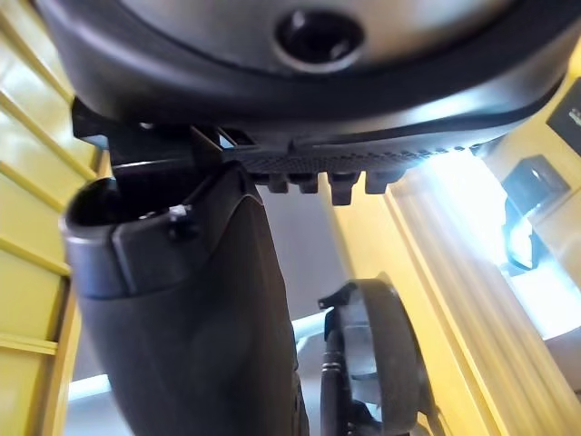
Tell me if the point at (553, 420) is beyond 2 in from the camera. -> Yes
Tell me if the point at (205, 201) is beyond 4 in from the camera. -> No
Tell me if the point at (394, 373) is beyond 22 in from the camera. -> No
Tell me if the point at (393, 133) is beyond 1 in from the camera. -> Yes
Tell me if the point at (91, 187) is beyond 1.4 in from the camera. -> Yes
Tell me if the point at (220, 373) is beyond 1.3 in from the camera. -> Yes
